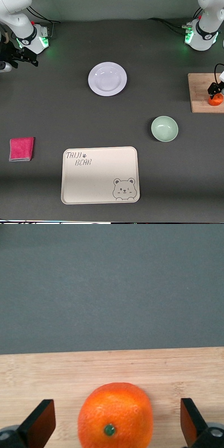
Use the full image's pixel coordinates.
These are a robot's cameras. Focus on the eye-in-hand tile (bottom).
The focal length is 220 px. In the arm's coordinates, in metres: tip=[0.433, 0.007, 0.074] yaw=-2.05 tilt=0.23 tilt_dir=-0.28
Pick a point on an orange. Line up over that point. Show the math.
Orange: pixel (116, 421)
Where the gripper would land: (120, 409)
Error right in the picture: about -0.003 m
Error up in the picture: about -0.009 m
Picture right, in the arm's axes = (cos(yaw), sin(yaw)) = (cos(-2.05), sin(-2.05)) = (-0.461, -0.887)
Picture up, in the arm's axes = (-sin(yaw), cos(yaw)) = (0.887, -0.461)
Move = error right * picture right + error up * picture up = -0.003 * (-0.461, -0.887) + (-0.009) * (0.887, -0.461) = (-0.007, 0.007) m
Goal = tip + move = (0.433, 0.007) + (-0.007, 0.007) = (0.426, 0.014) m
Distance to move = sqrt((-0.007)^2 + 0.007^2) = 0.010 m
Already lined up (within 0.02 m)? 0.010 < 0.02, so yes
